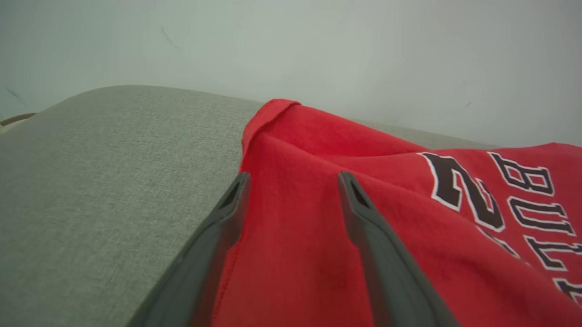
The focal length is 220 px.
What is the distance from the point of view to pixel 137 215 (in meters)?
0.12

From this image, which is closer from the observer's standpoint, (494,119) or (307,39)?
(307,39)

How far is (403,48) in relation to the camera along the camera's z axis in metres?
0.36

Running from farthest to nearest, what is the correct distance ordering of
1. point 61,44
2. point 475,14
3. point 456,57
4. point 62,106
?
point 61,44, point 456,57, point 475,14, point 62,106

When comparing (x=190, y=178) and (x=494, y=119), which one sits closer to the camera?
(x=190, y=178)

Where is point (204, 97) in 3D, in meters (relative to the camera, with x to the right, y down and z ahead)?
(-0.091, -0.080, 0.230)

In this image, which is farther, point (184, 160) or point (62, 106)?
point (62, 106)

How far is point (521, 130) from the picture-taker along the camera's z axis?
1.375ft

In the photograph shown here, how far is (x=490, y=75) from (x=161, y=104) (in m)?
0.51

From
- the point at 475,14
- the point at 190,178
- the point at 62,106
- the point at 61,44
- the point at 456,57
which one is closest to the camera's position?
the point at 190,178

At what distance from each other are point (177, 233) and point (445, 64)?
18.32 inches

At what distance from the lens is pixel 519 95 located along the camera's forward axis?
37.9 cm

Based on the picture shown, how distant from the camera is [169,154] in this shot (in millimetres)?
156

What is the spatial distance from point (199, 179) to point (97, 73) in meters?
0.49

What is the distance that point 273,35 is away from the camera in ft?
1.20

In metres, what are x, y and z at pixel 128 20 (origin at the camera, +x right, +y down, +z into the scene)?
(-0.285, -0.269, 0.368)

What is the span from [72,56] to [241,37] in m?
0.36

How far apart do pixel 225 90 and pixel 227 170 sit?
0.34 meters

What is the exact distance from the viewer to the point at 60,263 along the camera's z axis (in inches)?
3.79

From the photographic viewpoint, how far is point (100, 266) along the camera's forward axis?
9.8 centimetres

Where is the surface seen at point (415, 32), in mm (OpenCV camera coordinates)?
(200, -226, 341)

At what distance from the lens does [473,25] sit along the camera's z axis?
0.32 metres

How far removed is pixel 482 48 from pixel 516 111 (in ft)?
0.51
